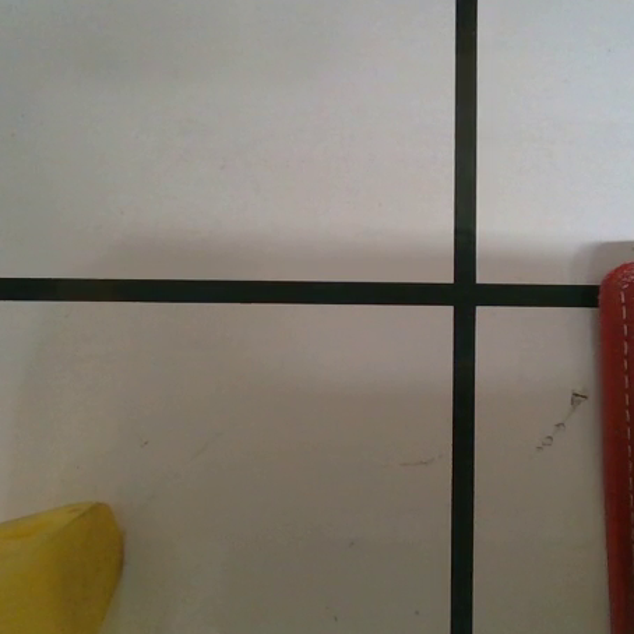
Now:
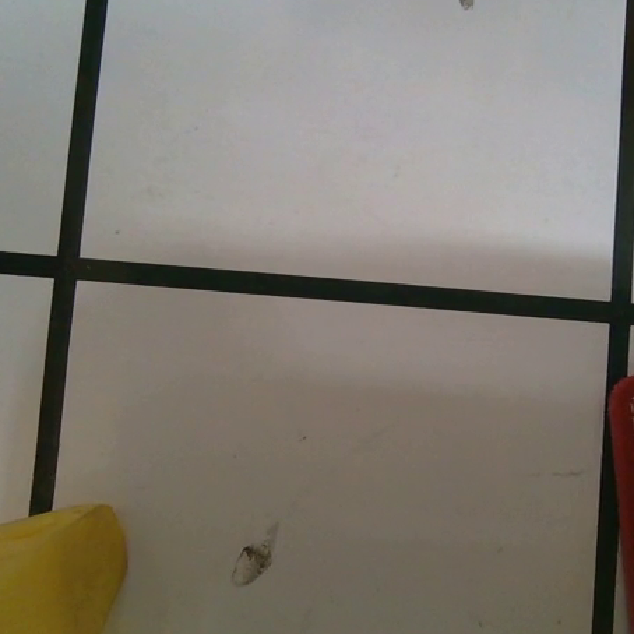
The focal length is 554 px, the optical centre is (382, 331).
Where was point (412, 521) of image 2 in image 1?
[260, 519]
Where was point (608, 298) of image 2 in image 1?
[450, 279]
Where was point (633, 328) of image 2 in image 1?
[478, 309]
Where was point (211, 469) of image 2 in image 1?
[55, 480]
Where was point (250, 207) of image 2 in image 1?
[75, 212]
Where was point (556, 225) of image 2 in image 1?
[392, 208]
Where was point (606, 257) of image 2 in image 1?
[447, 237]
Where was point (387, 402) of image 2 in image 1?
[227, 402]
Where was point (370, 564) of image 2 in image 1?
[221, 565]
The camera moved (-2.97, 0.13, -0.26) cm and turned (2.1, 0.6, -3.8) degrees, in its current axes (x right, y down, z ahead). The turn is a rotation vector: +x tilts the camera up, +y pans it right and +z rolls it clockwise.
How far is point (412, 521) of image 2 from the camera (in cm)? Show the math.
Same point in image 1: (260, 519)
Lens distortion: small
With the camera's turn undone = (260, 519) rotated by (-2.1, -0.6, 3.8) degrees = (239, 534)
Parallax in x = 239 - 412 = -173 px
Pixels from centre = 239 - 382 = -143 px
Depth = (focal length * move right - pixels from centre * move ahead) / parallax = (554 * (-2.97) - (-143) * (-0.26)) / (-173) = (-1645.38 - 37.18) / (-173) = -1682.56 / (-173) = 9.7 cm
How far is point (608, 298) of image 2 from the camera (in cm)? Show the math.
Same point in image 1: (450, 279)
Lens distortion: small
With the camera's turn undone = (450, 279) rotated by (-2.1, -0.6, 3.8) degrees = (447, 304)
Parallax in x = 447 - 608 = -161 px
Pixels from centre = 447 - 382 = 65 px
Depth = (focal length * move right - pixels from centre * move ahead) / parallax = (554 * (-2.97) - 65 * (-0.26)) / (-161) = (-1645.38 - (-16.9)) / (-161) = -1628.48 / (-161) = 10.1 cm
